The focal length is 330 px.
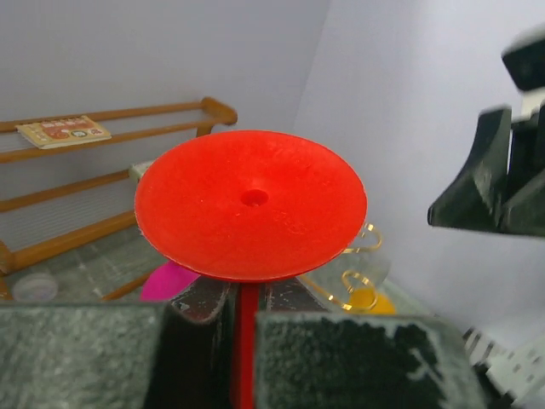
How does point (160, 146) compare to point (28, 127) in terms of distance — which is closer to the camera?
point (28, 127)

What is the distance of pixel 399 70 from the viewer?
790 millimetres

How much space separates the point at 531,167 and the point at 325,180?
0.225 m

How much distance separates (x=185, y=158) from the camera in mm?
115

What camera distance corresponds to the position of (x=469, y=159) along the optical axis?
0.252 metres

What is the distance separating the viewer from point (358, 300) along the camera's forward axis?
58.3 centimetres

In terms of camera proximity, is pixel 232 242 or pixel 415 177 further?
pixel 415 177

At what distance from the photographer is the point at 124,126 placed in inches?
23.68

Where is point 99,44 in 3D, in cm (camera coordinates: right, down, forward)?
(-30.2, -28.4, 57.7)

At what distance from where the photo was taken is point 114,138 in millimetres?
530

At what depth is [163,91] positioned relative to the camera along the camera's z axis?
0.707m

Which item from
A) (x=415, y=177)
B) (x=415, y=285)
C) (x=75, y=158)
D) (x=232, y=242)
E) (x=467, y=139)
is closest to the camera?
(x=232, y=242)

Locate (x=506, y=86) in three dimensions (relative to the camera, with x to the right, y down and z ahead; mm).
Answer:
(469, -240, 658)

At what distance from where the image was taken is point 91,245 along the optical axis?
0.719 m

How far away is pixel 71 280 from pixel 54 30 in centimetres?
43.8

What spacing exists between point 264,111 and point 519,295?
0.754 meters

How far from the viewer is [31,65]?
527mm

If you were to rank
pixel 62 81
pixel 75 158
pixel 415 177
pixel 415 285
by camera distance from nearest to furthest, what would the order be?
pixel 62 81 → pixel 75 158 → pixel 415 177 → pixel 415 285

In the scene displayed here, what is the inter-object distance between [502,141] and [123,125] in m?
0.575

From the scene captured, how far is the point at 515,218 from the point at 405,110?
2.279 ft

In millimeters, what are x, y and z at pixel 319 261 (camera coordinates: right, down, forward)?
(12, 14, 86)

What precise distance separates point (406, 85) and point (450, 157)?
19.8cm

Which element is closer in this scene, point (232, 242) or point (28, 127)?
point (232, 242)
